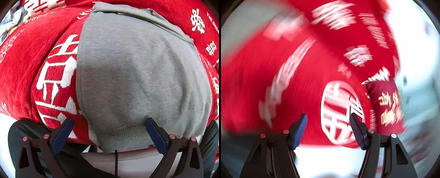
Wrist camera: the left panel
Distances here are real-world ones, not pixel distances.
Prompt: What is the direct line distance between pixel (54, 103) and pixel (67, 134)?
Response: 5.0cm.

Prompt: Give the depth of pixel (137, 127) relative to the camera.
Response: 10.7cm.

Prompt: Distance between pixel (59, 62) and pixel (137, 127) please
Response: 15.5cm.

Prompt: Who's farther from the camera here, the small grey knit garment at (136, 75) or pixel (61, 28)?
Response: Pixel (61, 28).

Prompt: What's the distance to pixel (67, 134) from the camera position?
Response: 8.4cm.

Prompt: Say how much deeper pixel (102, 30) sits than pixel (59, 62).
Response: 2.3cm.

